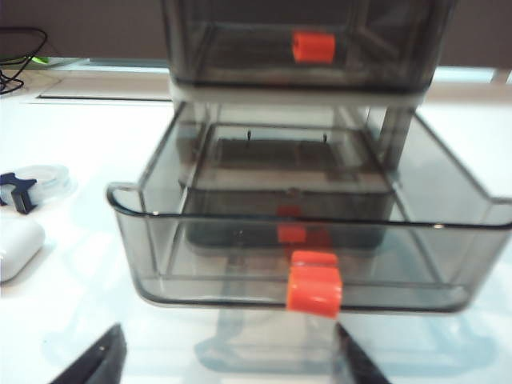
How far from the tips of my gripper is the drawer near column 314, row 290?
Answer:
About 2.9cm
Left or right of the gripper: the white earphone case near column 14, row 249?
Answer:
Left
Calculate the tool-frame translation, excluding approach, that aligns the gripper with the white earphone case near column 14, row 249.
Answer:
13.5cm to the left, then 5.1cm down
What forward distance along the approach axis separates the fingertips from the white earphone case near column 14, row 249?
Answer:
About 10.3cm
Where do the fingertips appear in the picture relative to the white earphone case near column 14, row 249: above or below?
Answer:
Below
